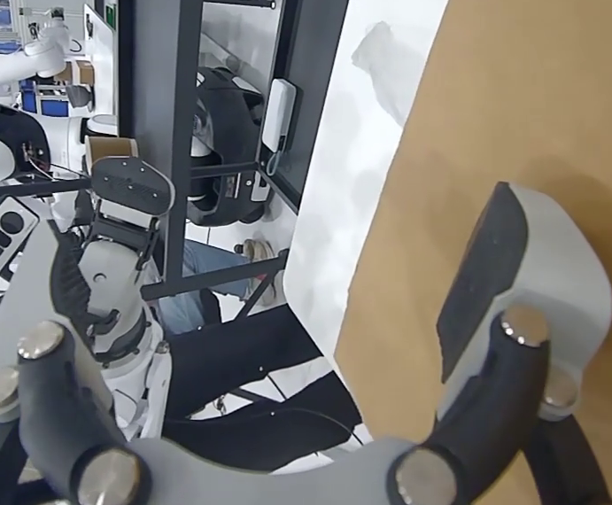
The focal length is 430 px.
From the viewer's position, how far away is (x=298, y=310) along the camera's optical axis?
568 millimetres

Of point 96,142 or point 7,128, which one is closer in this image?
point 96,142

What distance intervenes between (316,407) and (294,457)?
0.111 meters

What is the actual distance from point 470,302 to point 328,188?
38.2cm

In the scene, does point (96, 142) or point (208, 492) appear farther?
point (96, 142)

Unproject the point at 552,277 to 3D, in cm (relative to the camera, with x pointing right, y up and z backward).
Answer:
(4.0, -0.5, -7.3)

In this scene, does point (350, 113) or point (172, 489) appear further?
point (350, 113)

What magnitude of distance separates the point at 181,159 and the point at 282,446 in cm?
73.4

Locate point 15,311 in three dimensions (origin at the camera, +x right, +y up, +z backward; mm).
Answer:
(-62, -13, -92)

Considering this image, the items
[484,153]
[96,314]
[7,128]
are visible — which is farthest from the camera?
[7,128]

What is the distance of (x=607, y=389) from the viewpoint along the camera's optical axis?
0.349 ft

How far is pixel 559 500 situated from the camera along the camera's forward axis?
0.246ft

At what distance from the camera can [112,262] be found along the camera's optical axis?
0.300 metres

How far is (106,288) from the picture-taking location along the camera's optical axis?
296mm

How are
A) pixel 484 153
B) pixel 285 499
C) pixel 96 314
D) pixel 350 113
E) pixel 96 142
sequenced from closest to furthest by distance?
pixel 285 499 < pixel 484 153 < pixel 96 314 < pixel 350 113 < pixel 96 142

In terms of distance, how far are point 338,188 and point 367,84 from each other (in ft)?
0.373

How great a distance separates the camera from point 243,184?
1.555 metres

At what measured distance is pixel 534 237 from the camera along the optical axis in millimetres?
76

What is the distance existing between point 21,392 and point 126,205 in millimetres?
241

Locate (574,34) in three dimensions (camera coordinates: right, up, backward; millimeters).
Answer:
(60, 47, -88)

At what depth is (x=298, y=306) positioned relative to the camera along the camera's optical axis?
1.868 ft

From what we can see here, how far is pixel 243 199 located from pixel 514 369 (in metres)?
1.555

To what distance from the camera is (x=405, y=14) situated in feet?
1.048
